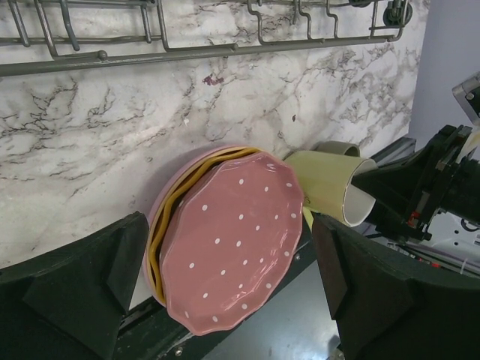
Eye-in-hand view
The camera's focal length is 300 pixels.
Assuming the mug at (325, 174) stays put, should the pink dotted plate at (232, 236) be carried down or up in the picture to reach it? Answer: up
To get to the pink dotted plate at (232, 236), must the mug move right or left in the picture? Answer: left
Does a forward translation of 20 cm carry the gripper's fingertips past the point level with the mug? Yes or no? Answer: yes
